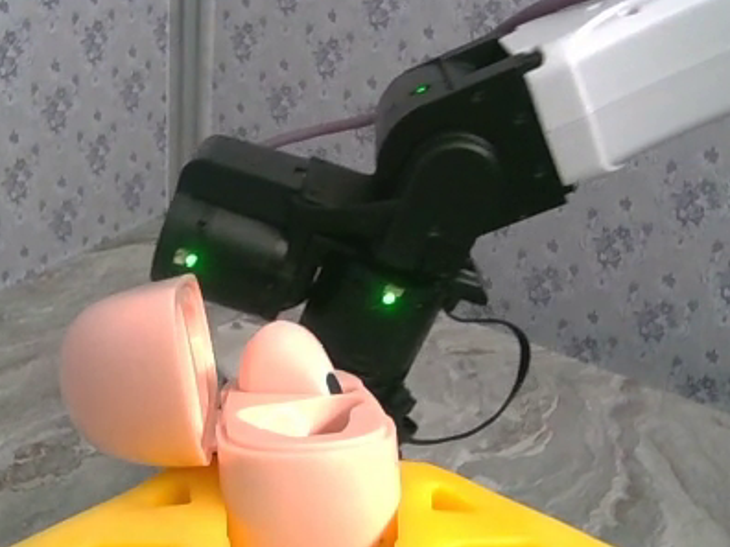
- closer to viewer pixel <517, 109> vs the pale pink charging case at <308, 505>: pale pink charging case at <308, 505>
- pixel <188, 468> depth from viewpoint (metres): 0.083
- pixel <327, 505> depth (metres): 0.074
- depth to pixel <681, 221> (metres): 0.717
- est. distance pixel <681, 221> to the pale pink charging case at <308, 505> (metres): 0.716
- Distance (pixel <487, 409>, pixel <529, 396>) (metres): 0.050
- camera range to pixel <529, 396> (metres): 0.672
